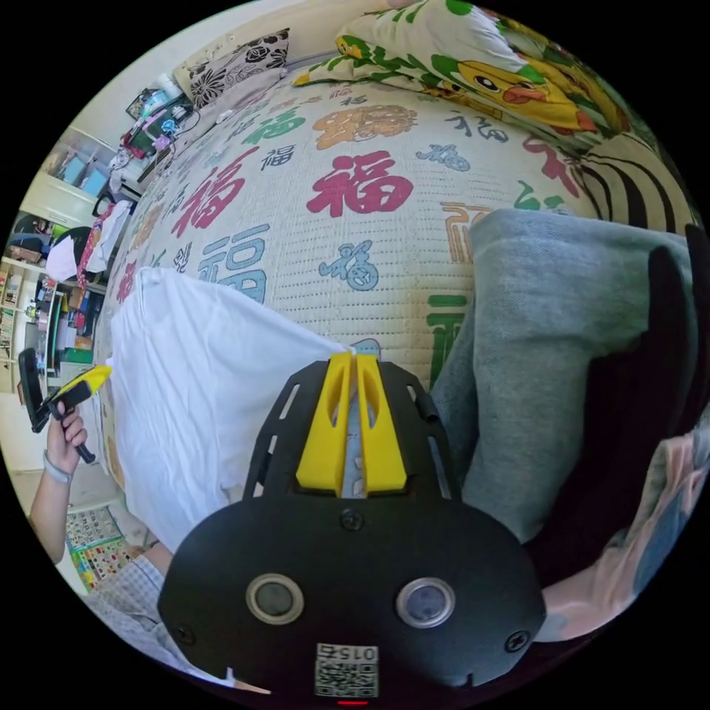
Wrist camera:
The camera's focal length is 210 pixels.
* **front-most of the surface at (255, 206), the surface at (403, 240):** The surface at (403, 240)
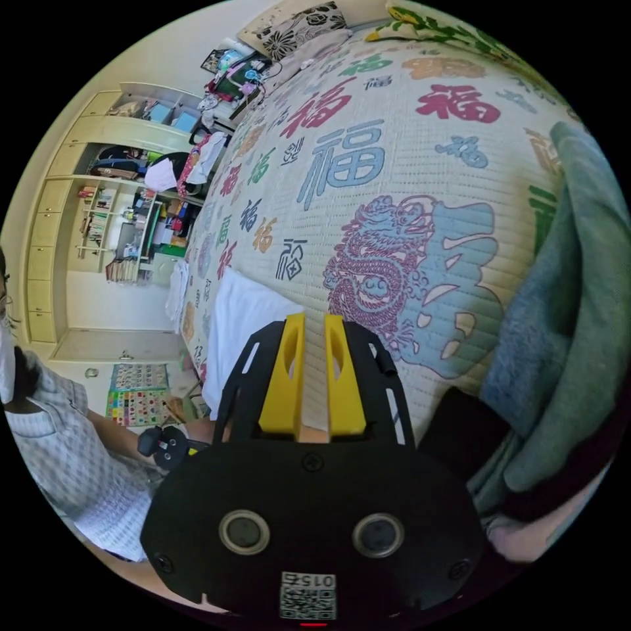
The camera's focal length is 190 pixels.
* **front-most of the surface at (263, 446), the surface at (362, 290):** The surface at (263, 446)
